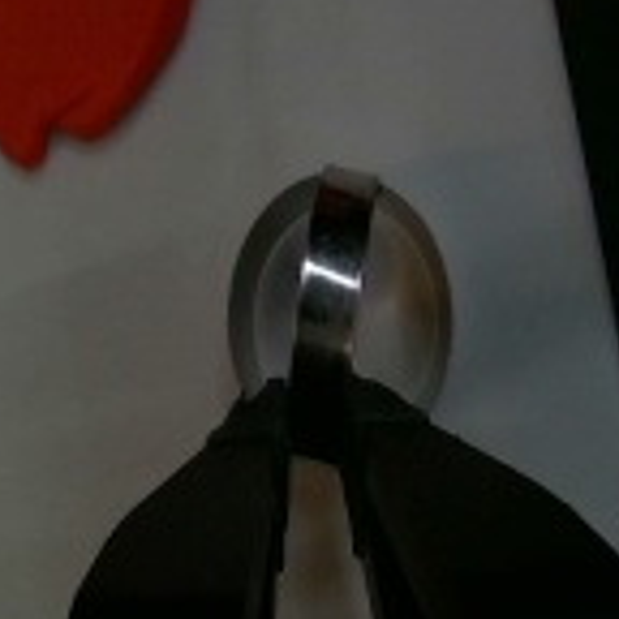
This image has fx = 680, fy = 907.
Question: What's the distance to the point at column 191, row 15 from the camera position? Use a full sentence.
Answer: Along the camera's viewing axis, the point at column 191, row 15 is 20.6cm out.

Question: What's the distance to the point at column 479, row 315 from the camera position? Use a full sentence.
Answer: Along the camera's viewing axis, the point at column 479, row 315 is 19.4cm out.

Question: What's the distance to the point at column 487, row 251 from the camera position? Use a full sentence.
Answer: Along the camera's viewing axis, the point at column 487, row 251 is 19.4cm out.

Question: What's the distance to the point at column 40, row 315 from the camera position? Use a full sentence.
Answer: Along the camera's viewing axis, the point at column 40, row 315 is 20.8cm out.

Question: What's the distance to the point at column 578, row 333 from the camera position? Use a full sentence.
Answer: Along the camera's viewing axis, the point at column 578, row 333 is 19.1cm out.

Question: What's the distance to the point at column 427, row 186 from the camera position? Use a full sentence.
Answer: Along the camera's viewing axis, the point at column 427, row 186 is 19.7cm out.

